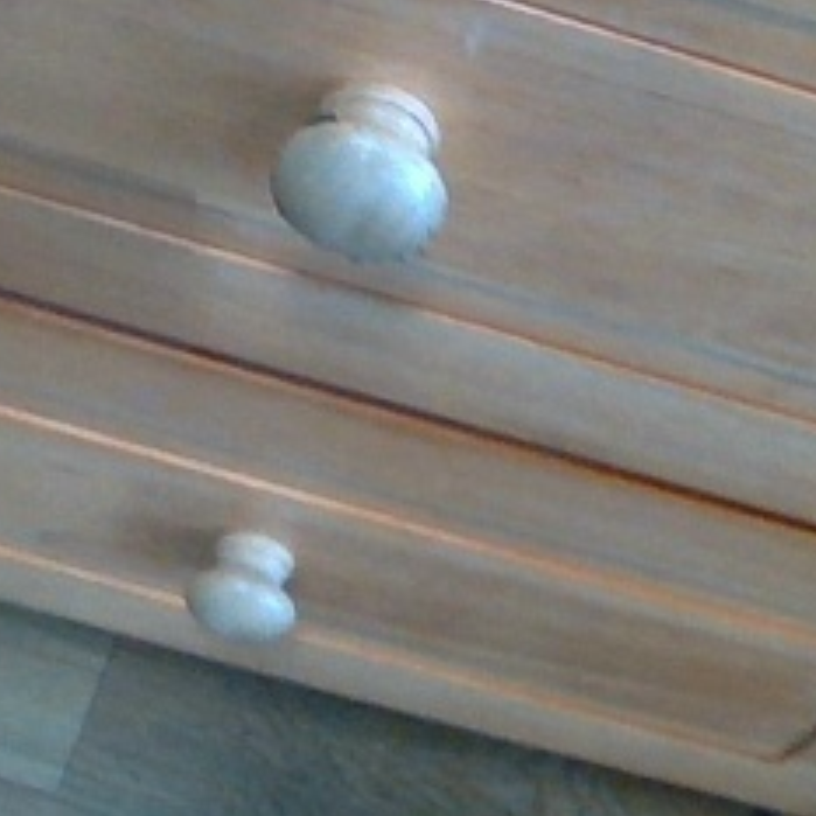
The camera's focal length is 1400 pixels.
**What's the grasp width for the knob at (358, 183)?**
0.024 m

